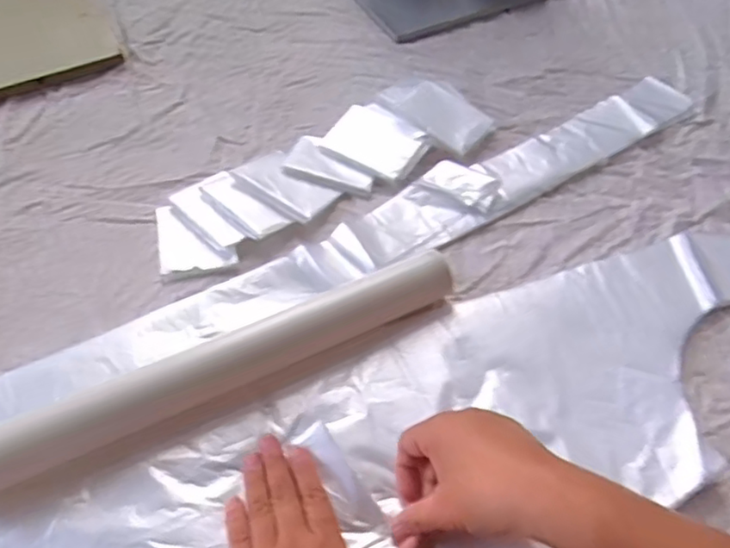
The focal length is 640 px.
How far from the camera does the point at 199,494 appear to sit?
1.339 ft

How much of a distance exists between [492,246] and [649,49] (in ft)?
1.15

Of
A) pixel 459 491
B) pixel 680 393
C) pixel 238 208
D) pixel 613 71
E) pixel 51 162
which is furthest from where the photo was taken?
pixel 613 71

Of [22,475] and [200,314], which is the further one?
[200,314]

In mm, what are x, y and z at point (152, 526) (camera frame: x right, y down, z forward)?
(-131, 156, 394)

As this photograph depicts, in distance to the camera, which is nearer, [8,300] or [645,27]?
[8,300]

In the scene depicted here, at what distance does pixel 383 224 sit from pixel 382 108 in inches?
5.71

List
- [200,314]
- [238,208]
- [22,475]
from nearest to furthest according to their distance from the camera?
[22,475] < [200,314] < [238,208]

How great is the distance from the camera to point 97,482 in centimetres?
41.0

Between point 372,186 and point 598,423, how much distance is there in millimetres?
279

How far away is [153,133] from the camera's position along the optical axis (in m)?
0.63

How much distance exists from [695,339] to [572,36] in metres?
0.41

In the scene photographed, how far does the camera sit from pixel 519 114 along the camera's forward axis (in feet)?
2.12

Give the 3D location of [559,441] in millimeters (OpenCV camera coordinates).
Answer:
(132, 114, 431)

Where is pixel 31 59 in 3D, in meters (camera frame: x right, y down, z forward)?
(-0.362, -0.232, 0.693)

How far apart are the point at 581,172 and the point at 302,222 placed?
26.4cm

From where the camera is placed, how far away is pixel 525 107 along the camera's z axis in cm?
65.6

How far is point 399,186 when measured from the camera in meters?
0.58

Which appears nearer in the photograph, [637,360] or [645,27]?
[637,360]

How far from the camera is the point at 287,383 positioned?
46.3 cm

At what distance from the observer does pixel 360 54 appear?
719 millimetres

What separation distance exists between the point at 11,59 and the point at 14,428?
467mm

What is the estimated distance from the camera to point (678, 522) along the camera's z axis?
313 mm
